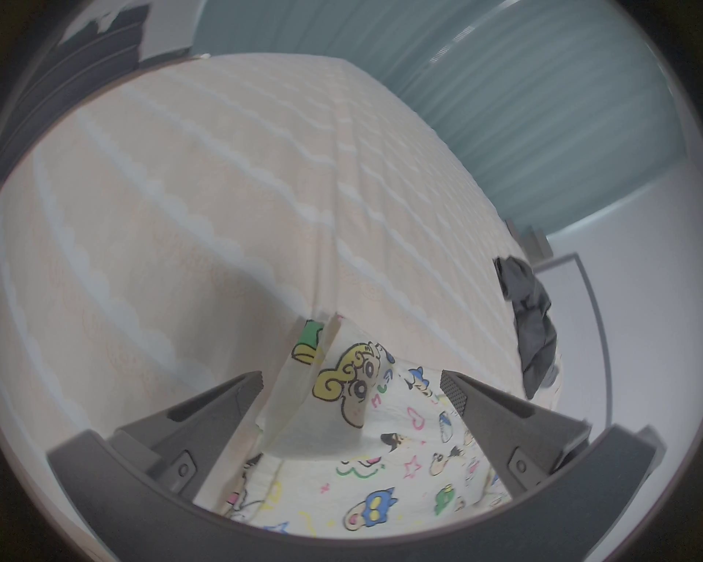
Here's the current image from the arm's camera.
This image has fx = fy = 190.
(1) What distance is point (x=471, y=351) from the camera at?
Solution: Close to 25.4 cm.
(2) From the camera's viewpoint, is point (x=509, y=307) closer in than point (x=412, y=125)?
Solution: yes
(3) Say whether point (x=480, y=277) is located less than 20 cm from the camera that shot this.
Solution: no
(4) Between point (x=517, y=263) and point (x=362, y=282), which is at greater depth?
Solution: The farther one is point (x=517, y=263).
(5) how far is point (x=362, y=282) from point (x=410, y=304) in real life
Solution: It comes to 6.4 cm.
(6) Is point (x=410, y=304) more than 8 cm from where the picture was taken?
Solution: yes
(7) How far is it from point (x=509, y=307) over to point (x=517, y=263)?
Solution: Looks like 18.6 cm.
